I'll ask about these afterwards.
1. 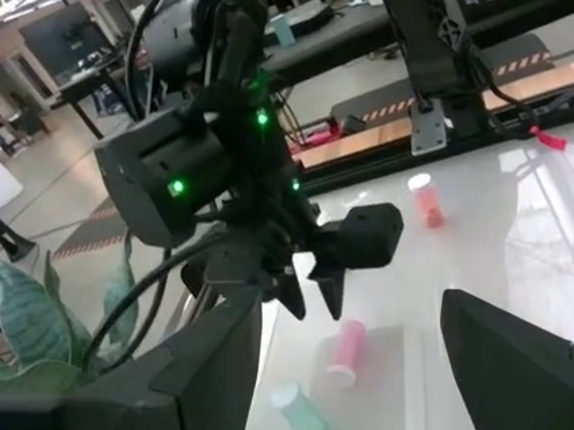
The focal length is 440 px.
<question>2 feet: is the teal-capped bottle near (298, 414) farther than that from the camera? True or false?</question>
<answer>False</answer>
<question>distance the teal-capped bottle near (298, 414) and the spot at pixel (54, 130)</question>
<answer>About 18.2 feet</answer>
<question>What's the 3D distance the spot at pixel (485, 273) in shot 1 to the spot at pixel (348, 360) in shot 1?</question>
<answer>About 0.5 feet</answer>
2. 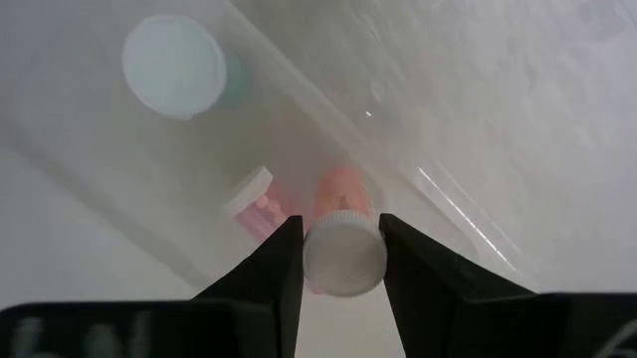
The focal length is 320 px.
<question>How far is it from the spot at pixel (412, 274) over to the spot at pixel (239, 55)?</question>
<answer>About 0.4 feet</answer>
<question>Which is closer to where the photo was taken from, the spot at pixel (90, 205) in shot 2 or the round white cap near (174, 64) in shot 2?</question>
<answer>The round white cap near (174, 64) in shot 2</answer>
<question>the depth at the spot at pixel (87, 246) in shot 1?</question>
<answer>About 10.7 feet</answer>
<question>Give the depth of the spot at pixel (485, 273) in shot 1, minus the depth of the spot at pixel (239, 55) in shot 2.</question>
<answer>0.9 feet</answer>
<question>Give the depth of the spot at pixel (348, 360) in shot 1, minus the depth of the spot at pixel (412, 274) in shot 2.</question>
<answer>1.0 feet</answer>
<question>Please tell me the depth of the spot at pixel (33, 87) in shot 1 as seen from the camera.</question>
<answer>About 16.0 feet</answer>
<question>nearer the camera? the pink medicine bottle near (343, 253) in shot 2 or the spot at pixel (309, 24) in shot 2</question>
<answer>The pink medicine bottle near (343, 253) in shot 2</answer>
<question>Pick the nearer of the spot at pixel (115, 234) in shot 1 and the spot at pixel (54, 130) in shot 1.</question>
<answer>The spot at pixel (115, 234) in shot 1</answer>
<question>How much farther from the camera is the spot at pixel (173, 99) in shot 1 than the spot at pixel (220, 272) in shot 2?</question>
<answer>0.4 feet</answer>
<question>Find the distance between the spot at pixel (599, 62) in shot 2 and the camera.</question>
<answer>About 0.5 feet</answer>
